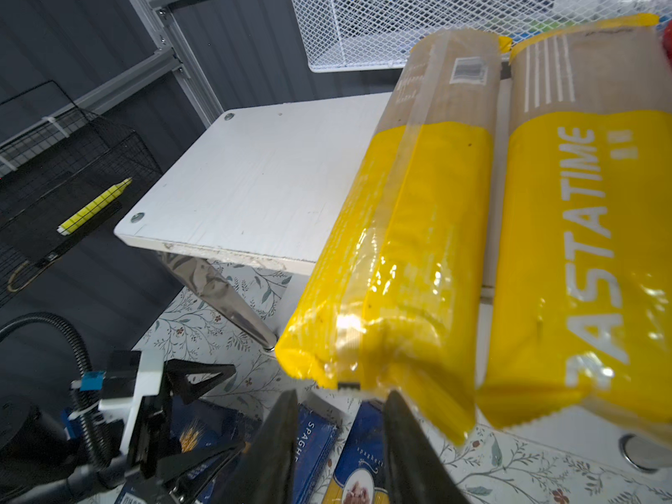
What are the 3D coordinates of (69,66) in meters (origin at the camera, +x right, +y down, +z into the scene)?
(-0.468, -0.305, 0.496)

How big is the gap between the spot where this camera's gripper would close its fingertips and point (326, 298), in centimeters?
4.1

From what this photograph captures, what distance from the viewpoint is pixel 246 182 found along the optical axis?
0.818 ft

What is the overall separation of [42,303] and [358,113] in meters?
0.670

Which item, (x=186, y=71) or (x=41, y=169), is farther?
(x=186, y=71)

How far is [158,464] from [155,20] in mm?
726

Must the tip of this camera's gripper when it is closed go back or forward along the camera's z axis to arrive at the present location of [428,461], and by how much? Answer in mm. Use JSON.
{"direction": "back", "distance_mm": 32}

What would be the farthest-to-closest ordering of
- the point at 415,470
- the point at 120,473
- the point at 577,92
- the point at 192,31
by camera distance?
the point at 192,31 > the point at 120,473 > the point at 577,92 > the point at 415,470

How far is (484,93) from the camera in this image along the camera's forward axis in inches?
7.31

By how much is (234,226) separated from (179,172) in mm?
132

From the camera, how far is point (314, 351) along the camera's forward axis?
0.119 meters

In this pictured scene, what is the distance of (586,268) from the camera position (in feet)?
0.326

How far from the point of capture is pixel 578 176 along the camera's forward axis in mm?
123

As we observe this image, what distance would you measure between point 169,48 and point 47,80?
0.228m

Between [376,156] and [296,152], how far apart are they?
10.6 cm

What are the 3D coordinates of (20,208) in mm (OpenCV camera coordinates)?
(-513, -67, 465)

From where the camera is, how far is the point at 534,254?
0.110 meters

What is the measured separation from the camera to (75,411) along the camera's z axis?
263 millimetres

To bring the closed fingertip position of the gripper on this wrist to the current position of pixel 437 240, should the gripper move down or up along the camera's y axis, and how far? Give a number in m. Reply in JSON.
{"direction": "up", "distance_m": 0.054}

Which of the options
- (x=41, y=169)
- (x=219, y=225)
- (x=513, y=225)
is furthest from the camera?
(x=41, y=169)

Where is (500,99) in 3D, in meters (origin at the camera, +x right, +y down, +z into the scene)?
(0.132, -0.115, 0.222)

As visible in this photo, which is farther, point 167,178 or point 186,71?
point 186,71

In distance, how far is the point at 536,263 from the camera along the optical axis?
107mm

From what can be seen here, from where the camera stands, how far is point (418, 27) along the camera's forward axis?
0.920 feet

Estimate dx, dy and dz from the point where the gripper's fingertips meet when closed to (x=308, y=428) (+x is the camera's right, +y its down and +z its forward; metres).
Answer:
(-0.040, 0.186, 0.311)

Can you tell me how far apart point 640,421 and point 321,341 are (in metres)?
0.103
